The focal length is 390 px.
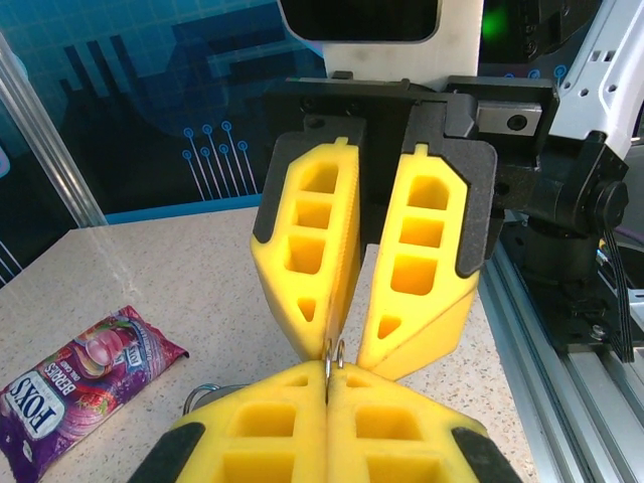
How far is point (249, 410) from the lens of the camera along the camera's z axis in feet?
0.23

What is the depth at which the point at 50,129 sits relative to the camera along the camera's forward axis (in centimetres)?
70.9

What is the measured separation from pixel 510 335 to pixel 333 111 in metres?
0.32

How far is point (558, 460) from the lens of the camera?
26.7 centimetres

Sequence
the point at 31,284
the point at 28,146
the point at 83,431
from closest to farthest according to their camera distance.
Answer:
1. the point at 83,431
2. the point at 31,284
3. the point at 28,146

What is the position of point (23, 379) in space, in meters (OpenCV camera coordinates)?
(-0.298, 0.139, 0.387)

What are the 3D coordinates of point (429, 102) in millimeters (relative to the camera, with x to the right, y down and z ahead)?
(32, -42, 118)

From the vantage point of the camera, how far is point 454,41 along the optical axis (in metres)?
0.12

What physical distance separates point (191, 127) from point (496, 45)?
596mm

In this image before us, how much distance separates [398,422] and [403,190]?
0.191ft

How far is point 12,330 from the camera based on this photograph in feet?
1.69

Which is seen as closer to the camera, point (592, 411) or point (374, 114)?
point (374, 114)

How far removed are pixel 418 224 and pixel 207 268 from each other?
0.48 m

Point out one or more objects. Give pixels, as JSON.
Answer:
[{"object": "keyring", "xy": [333, 352]}]

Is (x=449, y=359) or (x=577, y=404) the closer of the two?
(x=577, y=404)

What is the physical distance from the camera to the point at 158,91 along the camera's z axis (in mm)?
665

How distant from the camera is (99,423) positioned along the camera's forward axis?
1.156 feet

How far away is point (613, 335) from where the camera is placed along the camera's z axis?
32.2cm
